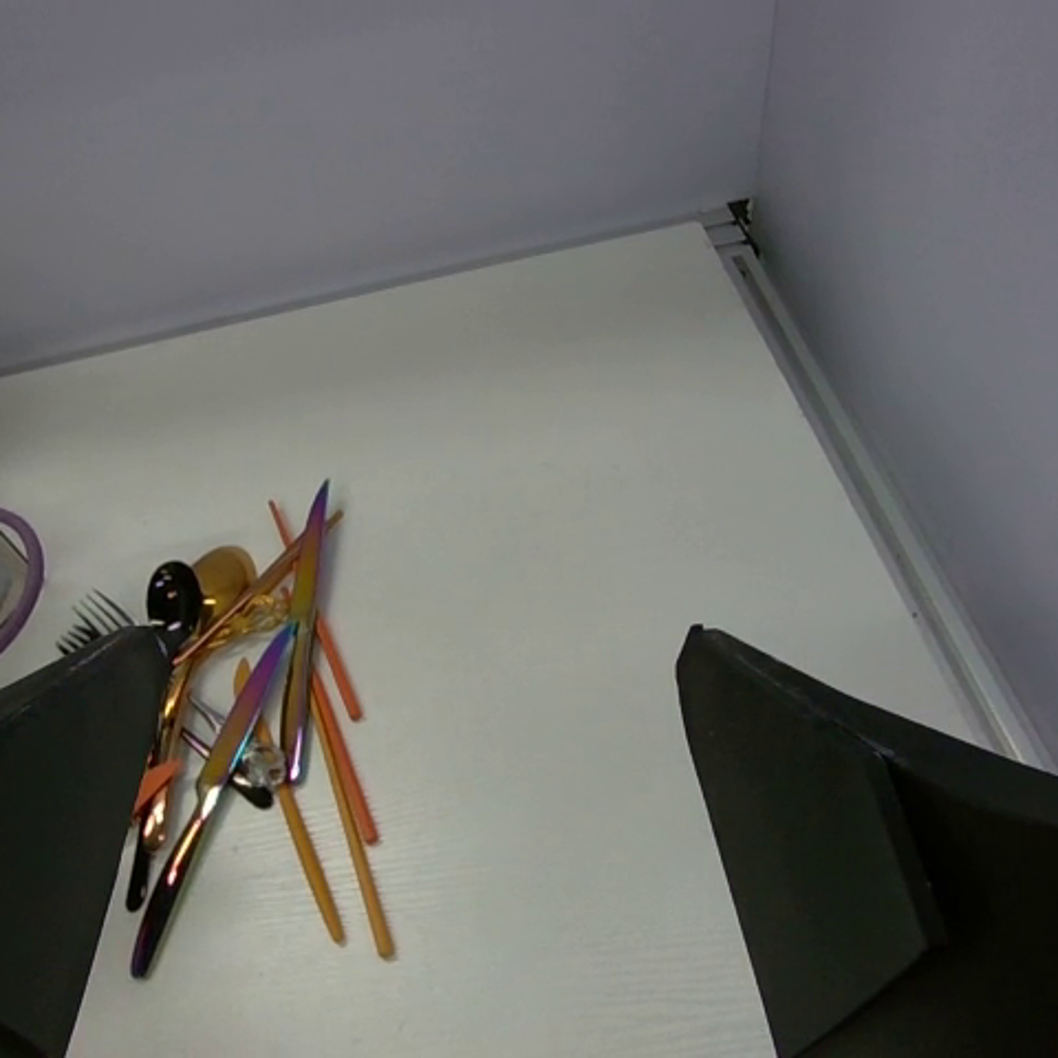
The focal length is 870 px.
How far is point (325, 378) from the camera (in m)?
0.72
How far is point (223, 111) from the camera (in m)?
0.67
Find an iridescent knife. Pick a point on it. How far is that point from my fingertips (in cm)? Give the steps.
Where the fingertips would meet: at (413, 647), depth ≈ 14.9 cm
Iridescent knife: at (236, 728), depth ≈ 52.1 cm
Ahead = object depth - fingertip depth = 52.1 - 14.9 = 37.2 cm
Right of the fingertips ≈ -10.6 cm
Down from the fingertips ≈ 10.1 cm
Distance = √(ahead² + right² + down²) = √(37.2² + (-10.6)² + 10.1²) = 40.0 cm
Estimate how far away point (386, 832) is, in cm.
47.3
